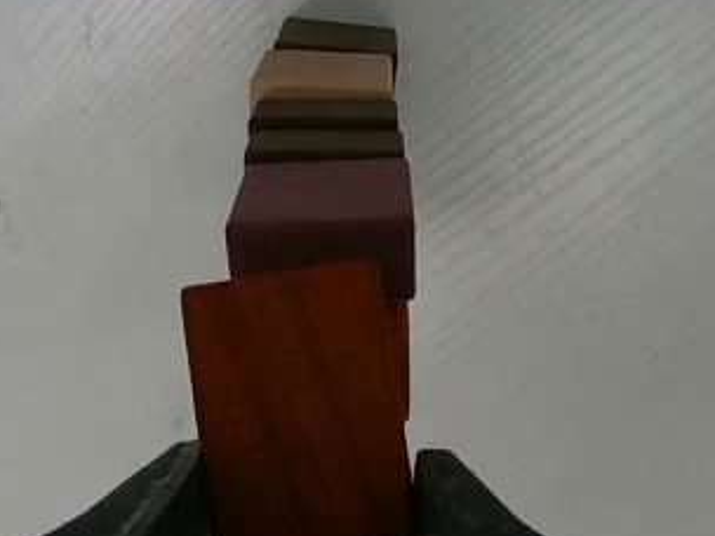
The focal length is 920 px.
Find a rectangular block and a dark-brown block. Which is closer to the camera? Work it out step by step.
Rectangular block: at (292, 370), depth ~ 13.7 cm
Dark-brown block: at (276, 144), depth ~ 17.3 cm
Comparison: 13.7 < 17.3
Closer: rectangular block
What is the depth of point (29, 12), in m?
0.241
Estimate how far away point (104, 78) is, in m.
0.250
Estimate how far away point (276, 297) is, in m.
0.136
